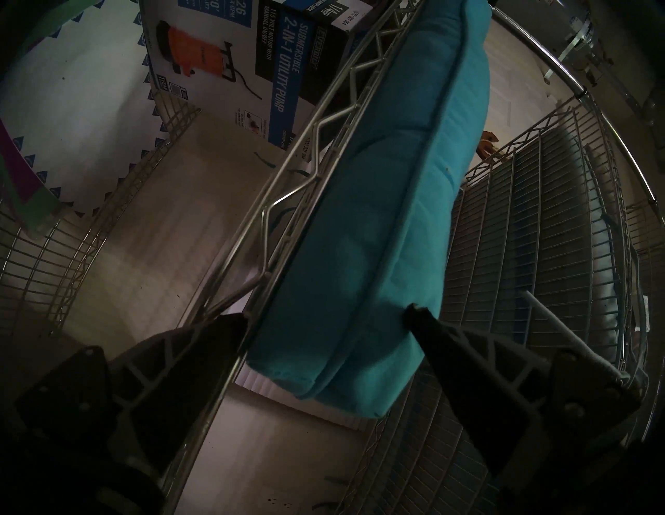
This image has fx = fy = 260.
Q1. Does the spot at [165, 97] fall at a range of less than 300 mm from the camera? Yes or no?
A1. no

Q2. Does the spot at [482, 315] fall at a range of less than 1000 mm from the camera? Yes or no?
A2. yes

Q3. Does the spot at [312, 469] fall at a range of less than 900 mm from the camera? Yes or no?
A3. yes

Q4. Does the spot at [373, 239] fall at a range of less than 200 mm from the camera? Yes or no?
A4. yes

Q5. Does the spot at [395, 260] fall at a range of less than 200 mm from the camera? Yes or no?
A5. yes

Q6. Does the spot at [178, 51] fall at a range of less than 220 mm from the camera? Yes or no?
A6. no

